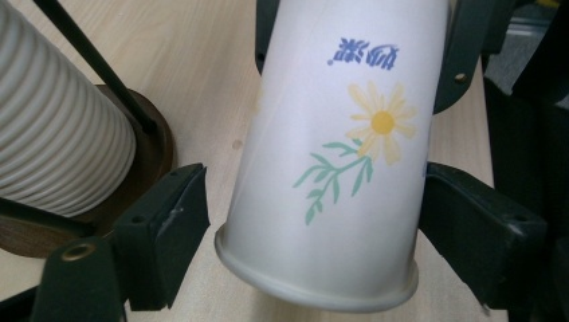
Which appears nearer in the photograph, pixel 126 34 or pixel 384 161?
pixel 384 161

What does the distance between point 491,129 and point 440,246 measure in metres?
0.18

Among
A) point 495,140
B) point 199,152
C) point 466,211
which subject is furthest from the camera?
point 495,140

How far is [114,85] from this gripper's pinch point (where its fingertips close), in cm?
10.1

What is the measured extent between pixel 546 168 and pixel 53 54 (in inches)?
11.07

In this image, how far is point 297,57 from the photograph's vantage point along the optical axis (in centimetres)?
7.5

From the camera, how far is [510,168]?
192 mm

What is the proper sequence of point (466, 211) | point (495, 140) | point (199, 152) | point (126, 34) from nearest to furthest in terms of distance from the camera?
point (466, 211)
point (199, 152)
point (495, 140)
point (126, 34)

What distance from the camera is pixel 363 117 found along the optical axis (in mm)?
64

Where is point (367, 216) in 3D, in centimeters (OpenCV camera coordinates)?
(2.0, 1.4, 7.2)

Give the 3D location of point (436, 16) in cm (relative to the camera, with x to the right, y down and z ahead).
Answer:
(3.9, -3.7, 7.3)

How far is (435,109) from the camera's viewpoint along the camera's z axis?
0.09 metres

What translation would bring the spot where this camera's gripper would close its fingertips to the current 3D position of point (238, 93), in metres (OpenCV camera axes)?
(-0.041, -0.054, 0.084)

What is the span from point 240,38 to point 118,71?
92mm

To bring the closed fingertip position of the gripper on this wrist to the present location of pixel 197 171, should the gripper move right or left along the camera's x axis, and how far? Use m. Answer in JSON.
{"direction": "left", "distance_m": 0.037}

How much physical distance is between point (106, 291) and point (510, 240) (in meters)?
0.07

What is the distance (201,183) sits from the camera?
9.1 cm

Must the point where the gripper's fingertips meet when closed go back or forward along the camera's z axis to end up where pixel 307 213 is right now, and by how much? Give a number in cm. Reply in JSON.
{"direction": "back", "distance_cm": 4.1}

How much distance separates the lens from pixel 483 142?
177 mm

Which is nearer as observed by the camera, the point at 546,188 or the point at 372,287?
the point at 372,287

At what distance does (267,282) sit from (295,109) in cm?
4.5

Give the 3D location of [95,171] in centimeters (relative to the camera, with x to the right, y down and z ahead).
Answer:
(-9.1, 0.5, 14.0)

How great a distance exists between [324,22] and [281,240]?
5.6cm

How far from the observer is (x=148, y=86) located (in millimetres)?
203

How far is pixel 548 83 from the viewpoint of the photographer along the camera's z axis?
0.35 m

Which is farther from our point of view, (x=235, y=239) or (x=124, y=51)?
(x=124, y=51)

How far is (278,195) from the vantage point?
0.245ft
